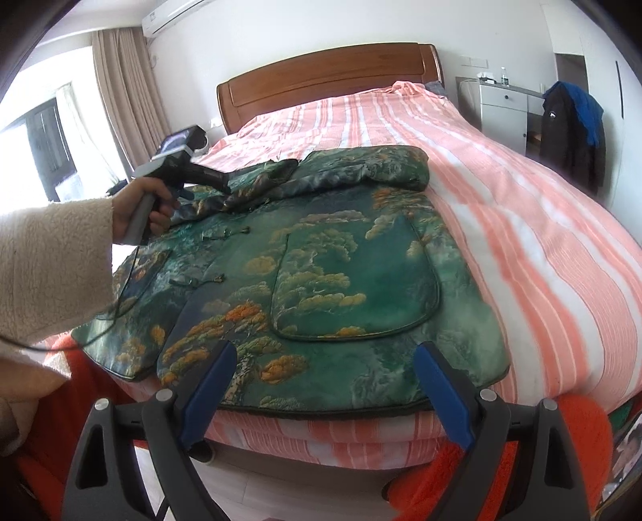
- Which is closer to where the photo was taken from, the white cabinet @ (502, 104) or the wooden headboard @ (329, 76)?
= white cabinet
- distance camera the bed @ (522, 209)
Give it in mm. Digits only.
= 285
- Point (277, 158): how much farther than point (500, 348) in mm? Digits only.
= 643
